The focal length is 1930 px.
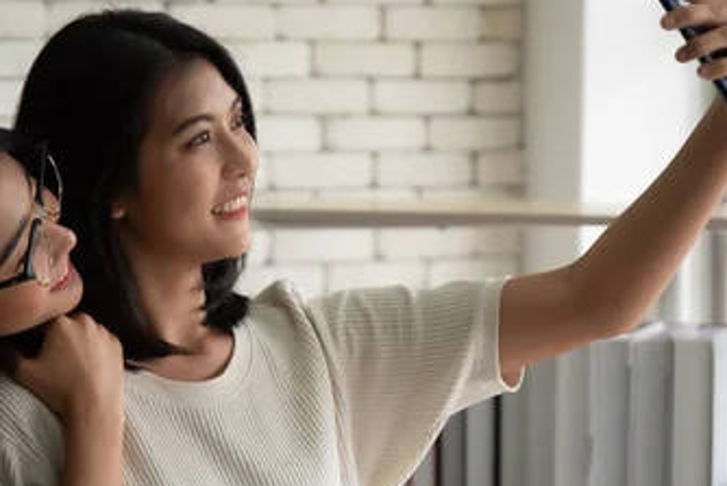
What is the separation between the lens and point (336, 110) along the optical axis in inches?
134

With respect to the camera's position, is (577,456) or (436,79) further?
(436,79)

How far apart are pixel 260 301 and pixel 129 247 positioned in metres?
0.19

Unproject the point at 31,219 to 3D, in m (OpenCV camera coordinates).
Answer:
(-0.25, -0.02, 1.47)

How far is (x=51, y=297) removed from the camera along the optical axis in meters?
1.48

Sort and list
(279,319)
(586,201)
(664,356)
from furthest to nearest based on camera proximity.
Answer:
(586,201)
(664,356)
(279,319)

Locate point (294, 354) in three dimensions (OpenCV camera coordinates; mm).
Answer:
(-60, 97, 1690)

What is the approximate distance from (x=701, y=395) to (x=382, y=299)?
0.71m

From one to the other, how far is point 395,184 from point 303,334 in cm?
177

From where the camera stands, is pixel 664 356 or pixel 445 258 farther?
pixel 445 258

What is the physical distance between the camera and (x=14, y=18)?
312 cm

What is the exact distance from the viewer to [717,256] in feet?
11.1

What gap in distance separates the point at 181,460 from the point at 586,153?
6.27ft

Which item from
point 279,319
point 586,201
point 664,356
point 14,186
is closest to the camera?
point 14,186

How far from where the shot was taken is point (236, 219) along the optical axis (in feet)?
5.25

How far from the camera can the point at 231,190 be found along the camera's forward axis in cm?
159

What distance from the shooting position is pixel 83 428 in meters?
1.46

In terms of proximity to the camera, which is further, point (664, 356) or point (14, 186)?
point (664, 356)

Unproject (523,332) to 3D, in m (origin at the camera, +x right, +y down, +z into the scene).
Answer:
(0.14, 0.08, 1.70)

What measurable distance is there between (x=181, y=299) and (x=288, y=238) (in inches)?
67.4

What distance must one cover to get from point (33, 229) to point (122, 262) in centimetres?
15

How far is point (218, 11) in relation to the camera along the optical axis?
10.7 feet

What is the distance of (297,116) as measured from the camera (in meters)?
3.37
